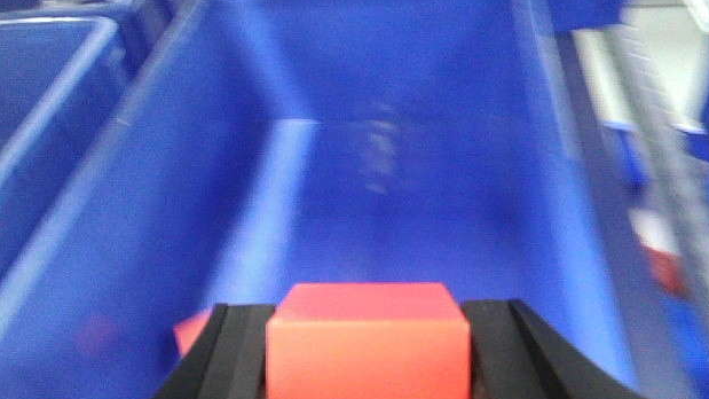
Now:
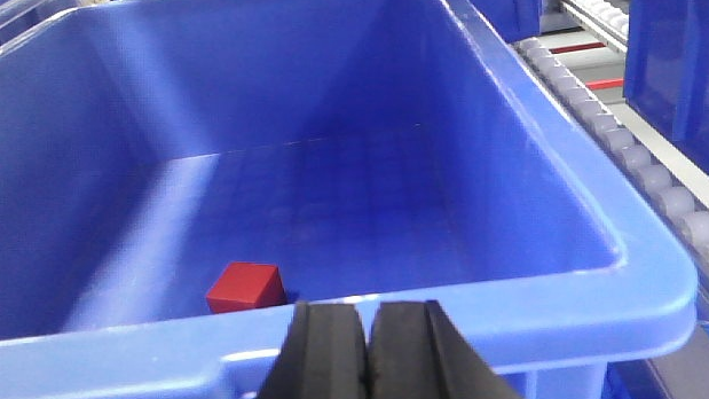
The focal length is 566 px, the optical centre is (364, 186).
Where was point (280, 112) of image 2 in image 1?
[378, 94]
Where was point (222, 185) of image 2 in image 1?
[324, 159]
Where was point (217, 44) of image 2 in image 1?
[332, 32]
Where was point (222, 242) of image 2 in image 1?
[325, 224]
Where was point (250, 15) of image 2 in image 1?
[366, 12]
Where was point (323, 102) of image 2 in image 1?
[419, 91]
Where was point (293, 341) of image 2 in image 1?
on the gripper
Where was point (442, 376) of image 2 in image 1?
on the gripper
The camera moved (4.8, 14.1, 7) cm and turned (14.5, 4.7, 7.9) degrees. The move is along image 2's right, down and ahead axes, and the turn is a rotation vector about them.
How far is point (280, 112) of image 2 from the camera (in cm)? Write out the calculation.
Match in image 1: (378, 94)
Lens distortion: small
Corrected for the turn = (378, 94) rotated by (-14.5, -4.7, -7.9) degrees = (329, 240)
Shift in y = 240 - 112 = 128 px
Pixels from centre = 240 - 186 = 54 px
Depth = (focal length × move down - pixels from centre × move ahead) / shift = (566 × 14.1 - 54 × 7) / 128 = (7980.6 - 378) / 128 = 7602.6 / 128 = 59.4 cm
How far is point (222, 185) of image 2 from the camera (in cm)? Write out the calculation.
Match in image 1: (324, 159)
Lens distortion: small
Corrected for the turn = (324, 159) rotated by (-14.5, -4.7, -7.9) degrees = (282, 313)
Shift in y = 313 - 185 = 128 px
Pixels from centre = 313 - 186 = 127 px
Depth = (focal length × move down - pixels from centre × move ahead) / shift = (566 × 14.1 - 127 × 7) / 128 = (7980.6 - 889) / 128 = 7091.6 / 128 = 55.4 cm
